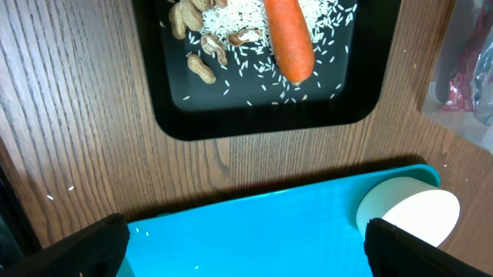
> What forward advance puts the fingertips level with the black tray seen at [212, 115]?
0.144 m
> To center the carrot on the gripper's axis, what sideways and vertical motion is required?
0.032 m right, then 0.061 m up
> If I'm the end effector, what's the offset to the teal tray seen at [283, 233] from my fingertips?
0.046 m right, then 0.179 m down, then 0.166 m forward
> Left of the end effector or right of it, where's the black tray seen at [212, 115]?
left
> How far ahead of the fingertips, in the direction they point, is the carrot?
0.132 m
